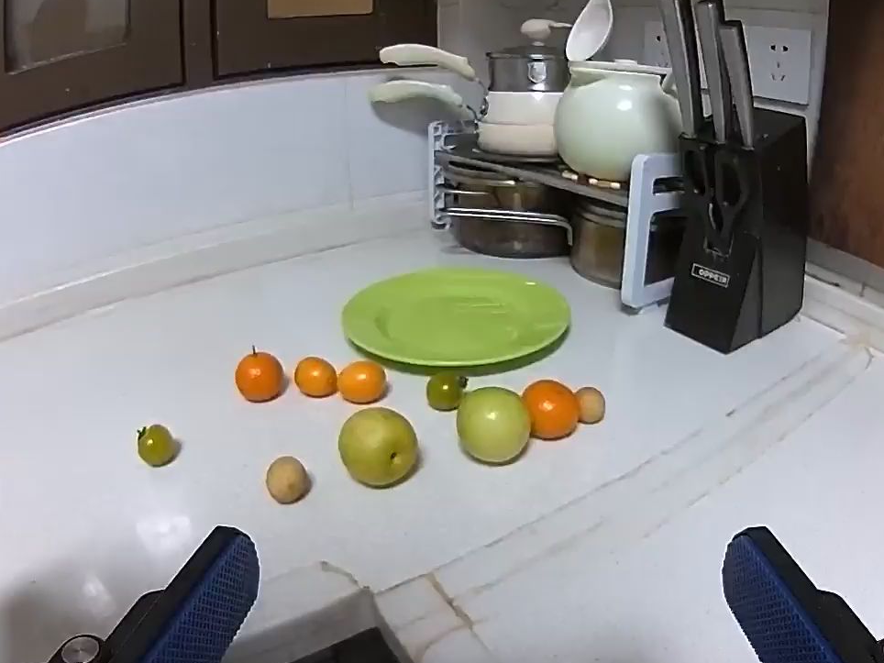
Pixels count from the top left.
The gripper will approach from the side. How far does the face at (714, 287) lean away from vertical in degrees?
7°.

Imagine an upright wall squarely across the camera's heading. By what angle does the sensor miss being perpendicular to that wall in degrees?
64°.

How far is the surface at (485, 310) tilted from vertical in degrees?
87°.

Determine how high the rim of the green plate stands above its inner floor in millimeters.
15 mm.

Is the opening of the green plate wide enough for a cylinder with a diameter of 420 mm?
No.

